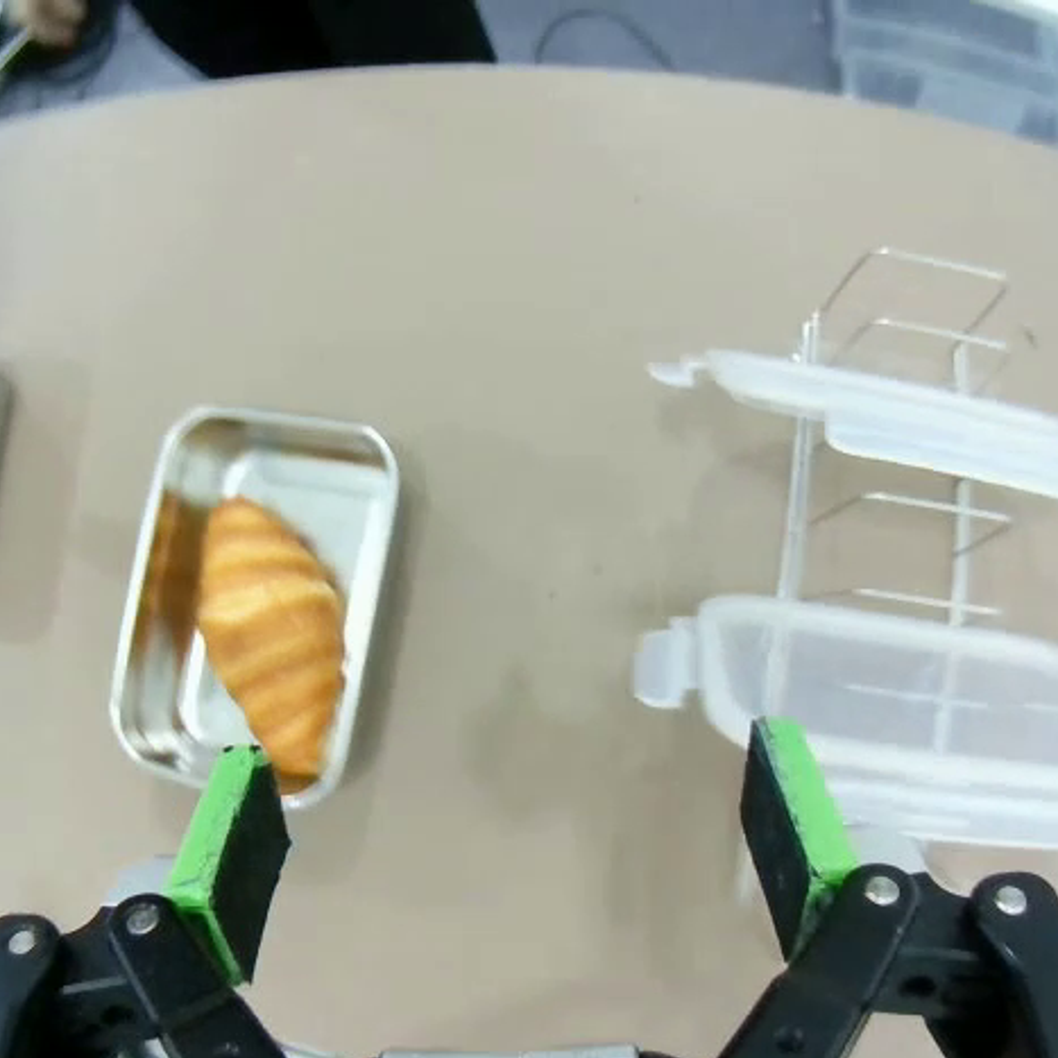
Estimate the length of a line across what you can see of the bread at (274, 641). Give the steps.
True size ≈ 6.8 cm
Edge pixels: (205, 641), (340, 641)
Size in the image = 340 − 205 = 135 px
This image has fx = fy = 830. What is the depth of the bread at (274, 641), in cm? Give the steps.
Depth = focal length × true size ÷ size in the image = 830 × 6.8 ÷ 135 = 41.8 cm
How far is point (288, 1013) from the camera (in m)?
0.410
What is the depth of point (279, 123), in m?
0.468
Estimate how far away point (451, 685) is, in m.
0.415
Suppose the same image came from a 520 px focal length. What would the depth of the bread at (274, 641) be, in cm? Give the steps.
Depth = focal length × true size ÷ size in the image = 520 × 6.8 ÷ 135 = 26.2 cm
